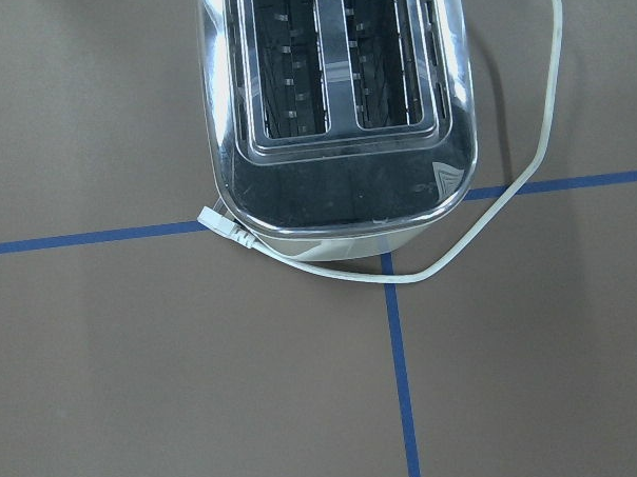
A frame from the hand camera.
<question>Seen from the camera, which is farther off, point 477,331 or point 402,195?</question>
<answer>point 477,331</answer>
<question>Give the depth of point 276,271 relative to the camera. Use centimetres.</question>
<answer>45 centimeters</answer>
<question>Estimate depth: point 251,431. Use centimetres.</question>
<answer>43 centimeters</answer>
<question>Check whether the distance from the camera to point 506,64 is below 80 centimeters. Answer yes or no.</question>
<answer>yes</answer>
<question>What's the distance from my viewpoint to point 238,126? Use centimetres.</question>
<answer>28 centimeters</answer>
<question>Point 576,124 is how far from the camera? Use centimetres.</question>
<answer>46 centimeters</answer>
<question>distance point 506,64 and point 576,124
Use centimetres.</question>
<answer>9 centimeters</answer>
